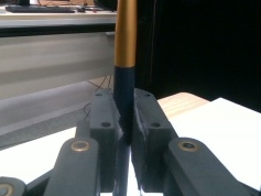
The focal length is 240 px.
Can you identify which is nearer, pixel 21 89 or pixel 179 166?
pixel 179 166

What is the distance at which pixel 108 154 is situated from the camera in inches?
3.05

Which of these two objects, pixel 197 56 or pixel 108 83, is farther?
pixel 108 83

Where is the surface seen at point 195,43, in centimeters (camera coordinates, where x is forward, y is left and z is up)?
(148.1, -38.0, 32.6)

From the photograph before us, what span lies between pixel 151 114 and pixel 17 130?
157.9 centimetres

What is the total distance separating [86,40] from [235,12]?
3.052 ft

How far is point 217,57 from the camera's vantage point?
139.4 cm

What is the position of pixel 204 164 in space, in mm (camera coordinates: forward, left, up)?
(65, -19, -17)

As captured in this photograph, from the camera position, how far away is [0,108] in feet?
5.122

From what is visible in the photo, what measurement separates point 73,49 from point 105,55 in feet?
1.063

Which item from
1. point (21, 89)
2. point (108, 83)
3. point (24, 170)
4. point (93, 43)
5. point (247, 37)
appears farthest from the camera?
point (108, 83)

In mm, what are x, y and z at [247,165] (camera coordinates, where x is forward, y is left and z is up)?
(406, -182, -107)

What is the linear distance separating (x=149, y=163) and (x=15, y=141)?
4.918ft

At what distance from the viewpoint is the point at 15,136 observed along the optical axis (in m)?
1.412

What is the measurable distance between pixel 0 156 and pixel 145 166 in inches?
13.72

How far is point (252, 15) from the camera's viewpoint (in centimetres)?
121.7

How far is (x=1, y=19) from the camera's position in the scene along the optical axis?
3.803 ft

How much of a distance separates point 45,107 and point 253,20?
1.421 meters

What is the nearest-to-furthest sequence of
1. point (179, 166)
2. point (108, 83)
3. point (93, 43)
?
point (179, 166)
point (93, 43)
point (108, 83)

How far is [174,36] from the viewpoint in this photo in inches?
62.21

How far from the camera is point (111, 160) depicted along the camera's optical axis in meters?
0.078

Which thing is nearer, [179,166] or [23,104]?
[179,166]

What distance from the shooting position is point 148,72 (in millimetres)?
1598
